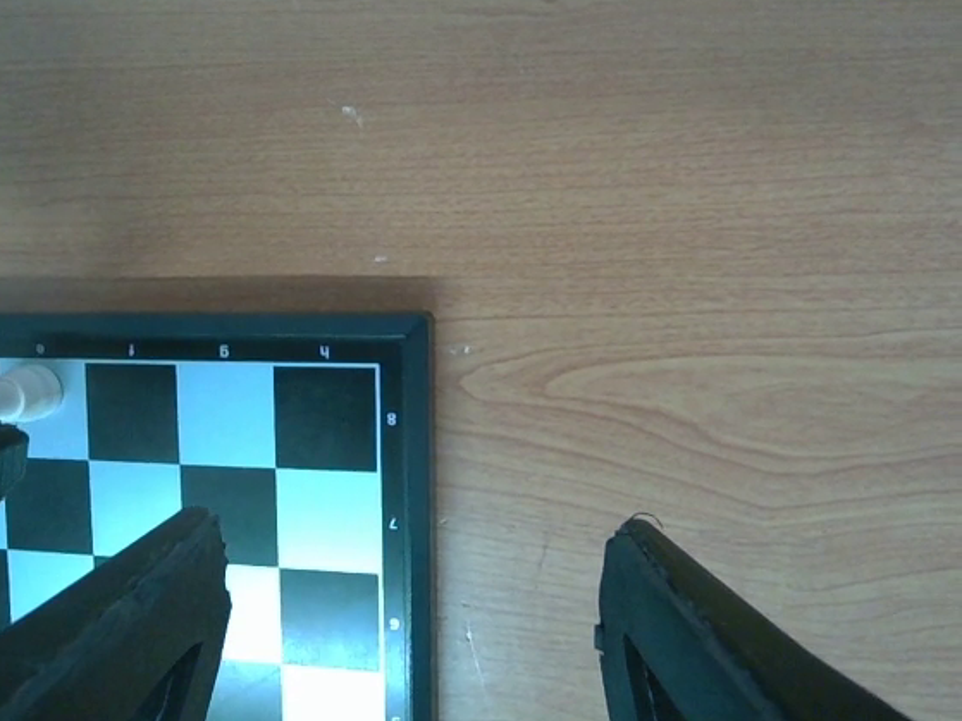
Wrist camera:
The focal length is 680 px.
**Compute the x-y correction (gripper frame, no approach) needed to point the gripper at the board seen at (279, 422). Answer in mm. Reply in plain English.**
In the tool frame, pointing the fingers straight at the board seen at (279, 422) calls for a shift of 43 millimeters left and 47 millimeters down.

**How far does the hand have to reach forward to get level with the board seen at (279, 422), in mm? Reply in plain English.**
The board seen at (279, 422) lies ahead of the gripper tips, along the gripper axis, by 98 millimeters.

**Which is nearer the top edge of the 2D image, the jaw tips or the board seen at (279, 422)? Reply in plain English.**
The board seen at (279, 422) is closer to the top edge than the jaw tips.

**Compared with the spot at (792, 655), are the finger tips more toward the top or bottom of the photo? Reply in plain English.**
The finger tips are closer to the top edge than the spot at (792, 655).

